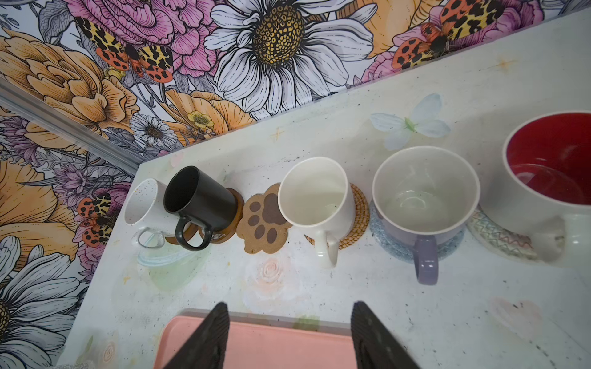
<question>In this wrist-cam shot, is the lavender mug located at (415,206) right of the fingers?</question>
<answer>yes</answer>
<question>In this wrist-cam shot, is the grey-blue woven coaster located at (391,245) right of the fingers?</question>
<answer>yes</answer>
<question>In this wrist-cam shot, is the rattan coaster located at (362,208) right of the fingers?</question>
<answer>yes</answer>
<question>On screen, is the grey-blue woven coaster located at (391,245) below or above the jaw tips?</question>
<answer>above</answer>
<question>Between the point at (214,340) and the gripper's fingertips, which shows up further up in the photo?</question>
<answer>the gripper's fingertips</answer>
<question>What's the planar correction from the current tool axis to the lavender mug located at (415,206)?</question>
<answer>right by 16.7 centimetres, down by 4.6 centimetres</answer>
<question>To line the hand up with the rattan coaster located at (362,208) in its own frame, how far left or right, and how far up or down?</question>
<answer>right by 10.9 centimetres, down by 6.5 centimetres</answer>
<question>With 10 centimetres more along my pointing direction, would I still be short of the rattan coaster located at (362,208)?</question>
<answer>yes</answer>
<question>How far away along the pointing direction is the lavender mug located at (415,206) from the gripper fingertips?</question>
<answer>approx. 17.0 centimetres</answer>
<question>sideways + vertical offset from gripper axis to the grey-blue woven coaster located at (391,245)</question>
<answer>right by 13.3 centimetres, down by 8.6 centimetres</answer>
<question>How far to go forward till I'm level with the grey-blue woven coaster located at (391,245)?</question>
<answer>approx. 14.8 centimetres</answer>
